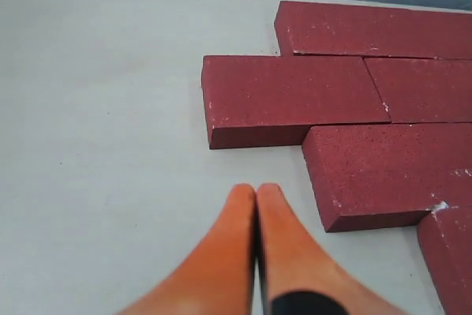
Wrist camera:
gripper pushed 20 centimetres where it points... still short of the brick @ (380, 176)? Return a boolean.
True
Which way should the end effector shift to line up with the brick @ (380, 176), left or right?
right
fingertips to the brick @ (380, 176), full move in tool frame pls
Right: 14.9 centimetres; down: 16.1 centimetres; forward: 30.1 centimetres
